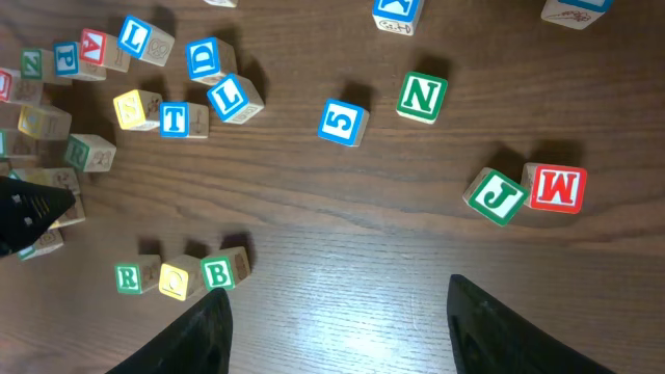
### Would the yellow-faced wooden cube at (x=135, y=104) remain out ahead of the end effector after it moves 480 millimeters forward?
No.

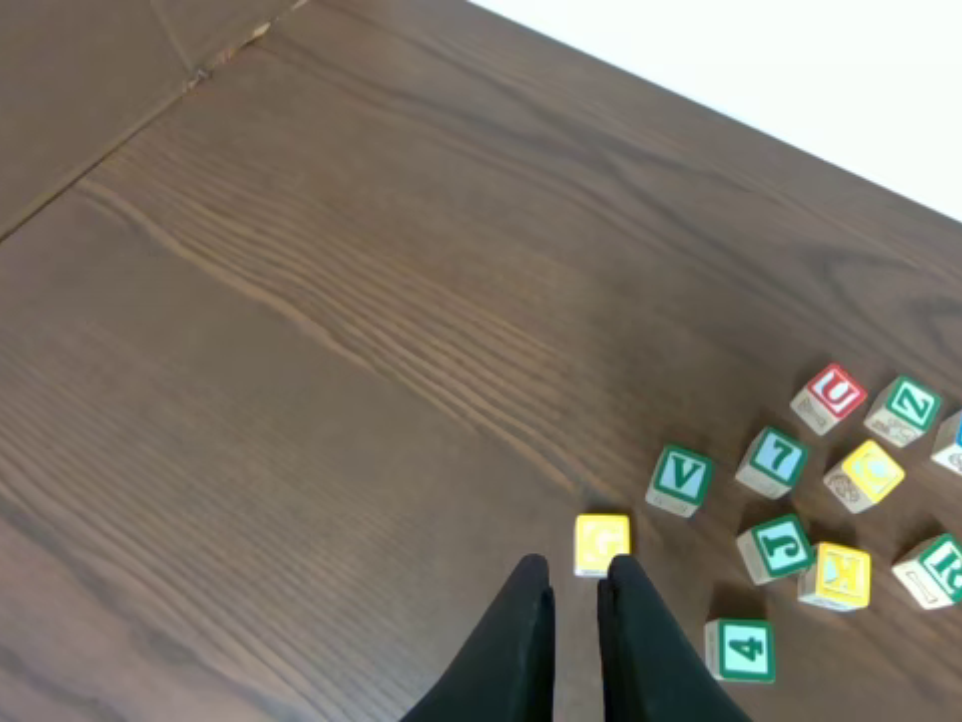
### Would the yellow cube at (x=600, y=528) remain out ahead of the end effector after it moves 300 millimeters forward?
No.

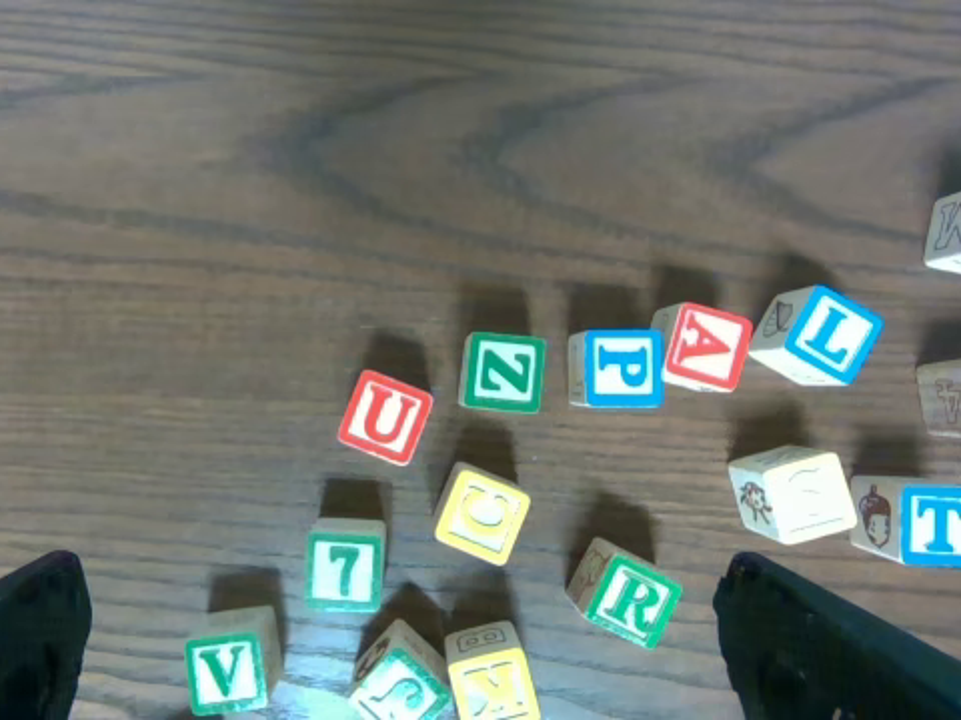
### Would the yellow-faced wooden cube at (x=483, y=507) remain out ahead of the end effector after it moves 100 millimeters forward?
Yes.

